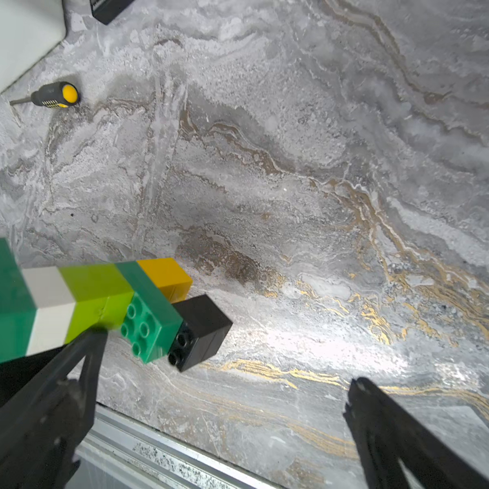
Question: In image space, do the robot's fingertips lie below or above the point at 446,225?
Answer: below

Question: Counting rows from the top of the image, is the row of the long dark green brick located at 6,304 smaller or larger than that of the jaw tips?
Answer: smaller

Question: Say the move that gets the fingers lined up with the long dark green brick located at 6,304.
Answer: left by 4.0 inches; up by 0.1 inches

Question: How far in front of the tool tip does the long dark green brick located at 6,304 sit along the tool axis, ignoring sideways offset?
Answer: about 1.6 inches

